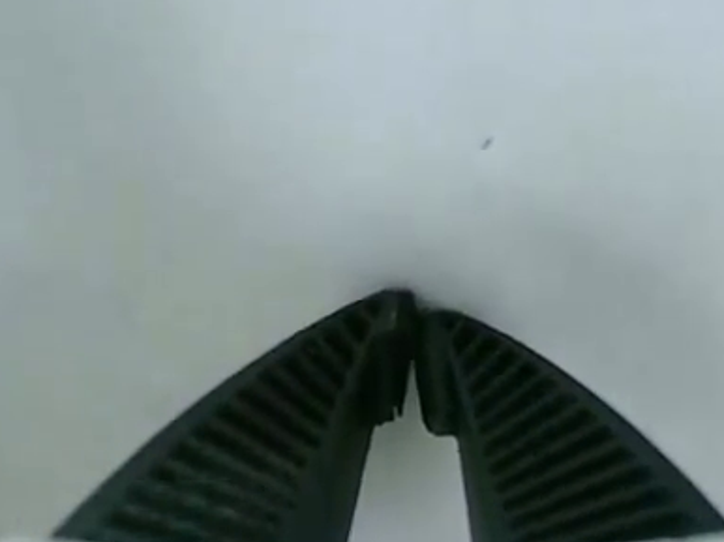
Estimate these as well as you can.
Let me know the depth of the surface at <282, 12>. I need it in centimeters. about 12.3 centimeters
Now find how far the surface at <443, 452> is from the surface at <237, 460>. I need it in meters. about 0.062 meters
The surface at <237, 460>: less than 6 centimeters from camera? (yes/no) no
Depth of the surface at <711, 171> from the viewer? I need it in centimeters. about 12.5 centimeters
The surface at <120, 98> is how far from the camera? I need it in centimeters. about 13.2 centimeters
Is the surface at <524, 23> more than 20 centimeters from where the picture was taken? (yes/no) no
